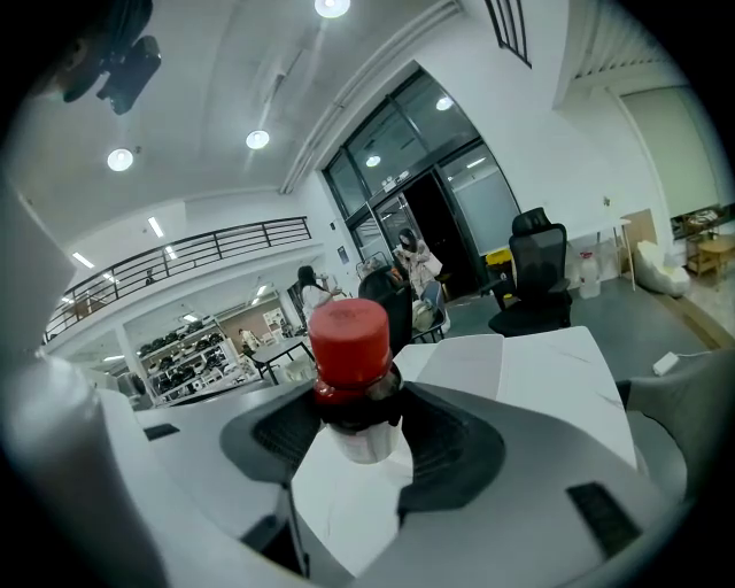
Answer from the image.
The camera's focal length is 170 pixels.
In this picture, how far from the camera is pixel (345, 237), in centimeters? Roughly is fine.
approx. 425 centimeters

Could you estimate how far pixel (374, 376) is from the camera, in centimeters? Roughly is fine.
approx. 7 centimeters

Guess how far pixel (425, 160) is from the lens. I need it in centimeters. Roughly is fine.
approx. 252 centimeters

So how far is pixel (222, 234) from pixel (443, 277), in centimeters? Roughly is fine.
approx. 507 centimeters

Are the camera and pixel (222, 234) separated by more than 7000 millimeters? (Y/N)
N

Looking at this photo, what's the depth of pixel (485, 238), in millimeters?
approx. 2515 millimeters

